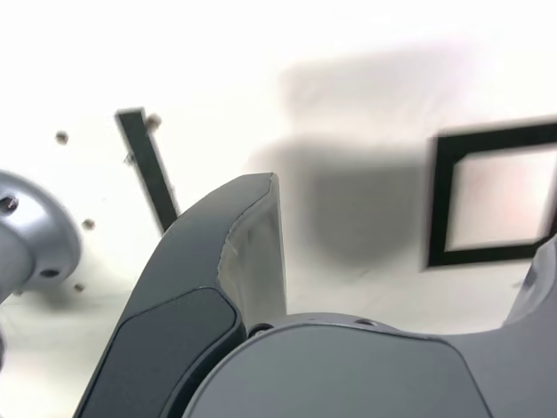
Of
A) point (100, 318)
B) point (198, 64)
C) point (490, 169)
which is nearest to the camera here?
point (198, 64)

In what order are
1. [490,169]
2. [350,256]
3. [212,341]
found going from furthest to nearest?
[350,256] > [490,169] > [212,341]

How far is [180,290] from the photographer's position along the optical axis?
75 mm

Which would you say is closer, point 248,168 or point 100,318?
point 248,168

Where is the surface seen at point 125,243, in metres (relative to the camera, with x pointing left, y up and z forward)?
(0.117, -0.026, 0.264)

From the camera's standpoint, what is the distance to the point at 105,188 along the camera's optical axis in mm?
240

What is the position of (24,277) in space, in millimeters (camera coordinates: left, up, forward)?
(185, -50, 249)

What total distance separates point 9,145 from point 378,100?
0.24m

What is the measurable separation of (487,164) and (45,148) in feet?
0.94

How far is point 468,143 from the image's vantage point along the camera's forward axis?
0.21 m

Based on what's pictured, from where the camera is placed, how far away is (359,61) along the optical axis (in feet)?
0.63

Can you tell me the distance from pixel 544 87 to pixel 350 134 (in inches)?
4.25

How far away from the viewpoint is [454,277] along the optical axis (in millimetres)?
264

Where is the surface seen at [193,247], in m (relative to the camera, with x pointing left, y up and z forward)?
(0.021, -0.010, 0.086)

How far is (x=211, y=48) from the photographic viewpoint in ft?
0.63

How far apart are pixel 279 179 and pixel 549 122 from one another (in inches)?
6.39

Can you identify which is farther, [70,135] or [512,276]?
[512,276]

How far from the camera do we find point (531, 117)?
20.2cm

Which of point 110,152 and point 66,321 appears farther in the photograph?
point 66,321

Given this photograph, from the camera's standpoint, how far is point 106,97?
0.21m

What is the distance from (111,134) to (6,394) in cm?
35.9

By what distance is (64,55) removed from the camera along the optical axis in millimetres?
197

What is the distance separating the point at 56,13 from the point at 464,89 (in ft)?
0.75
